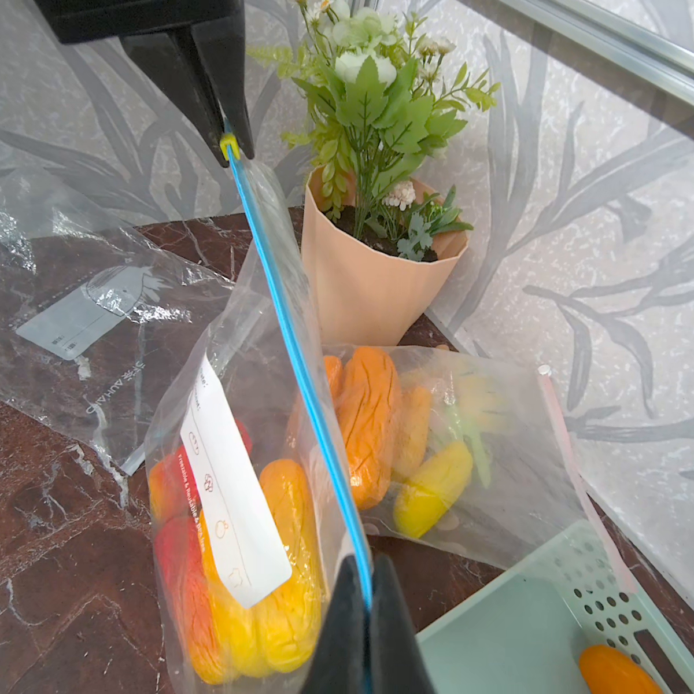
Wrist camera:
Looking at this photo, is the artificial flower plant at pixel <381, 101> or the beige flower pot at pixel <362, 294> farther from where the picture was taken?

The beige flower pot

